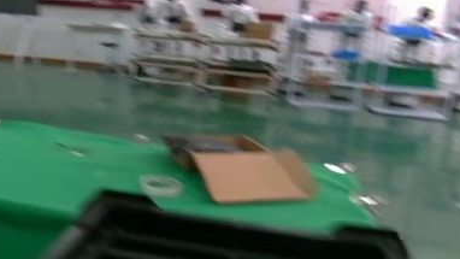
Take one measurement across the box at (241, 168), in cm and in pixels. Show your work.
True size ≈ 30.2 cm
Edges: (188, 170), (307, 166)
Size in the image = √((307 − 188)² + (170 − 166)²) = 119 px
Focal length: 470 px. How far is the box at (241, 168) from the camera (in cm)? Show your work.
Depth = focal length × true size / size in the image = 470 × 30.2 / 119 = 119.3 cm
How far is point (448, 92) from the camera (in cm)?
599.5
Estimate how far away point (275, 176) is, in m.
1.160
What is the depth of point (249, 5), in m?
6.669
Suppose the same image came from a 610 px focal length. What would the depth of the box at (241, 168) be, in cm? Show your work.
Depth = focal length × true size / size in the image = 610 × 30.2 / 119 = 154.8 cm
